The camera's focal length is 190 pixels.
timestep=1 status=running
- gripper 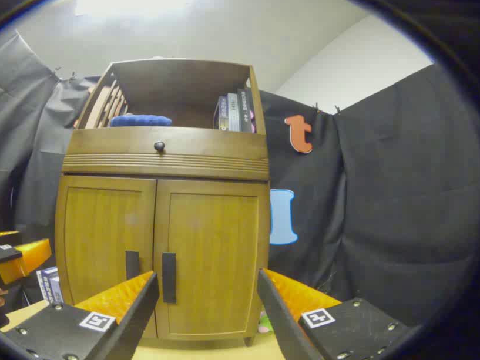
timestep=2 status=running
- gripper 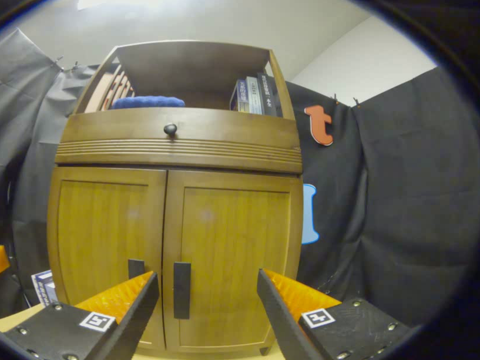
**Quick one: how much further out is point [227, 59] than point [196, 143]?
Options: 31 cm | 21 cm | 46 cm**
21 cm

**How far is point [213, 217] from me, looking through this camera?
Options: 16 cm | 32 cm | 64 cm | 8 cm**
32 cm

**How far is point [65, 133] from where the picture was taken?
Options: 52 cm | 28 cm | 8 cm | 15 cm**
28 cm

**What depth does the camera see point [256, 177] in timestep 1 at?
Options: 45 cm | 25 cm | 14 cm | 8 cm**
45 cm

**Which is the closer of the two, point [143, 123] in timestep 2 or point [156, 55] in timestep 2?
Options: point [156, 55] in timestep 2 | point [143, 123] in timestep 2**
point [143, 123] in timestep 2

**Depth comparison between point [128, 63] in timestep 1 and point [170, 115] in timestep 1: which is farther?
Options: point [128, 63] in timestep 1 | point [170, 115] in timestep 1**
point [170, 115] in timestep 1

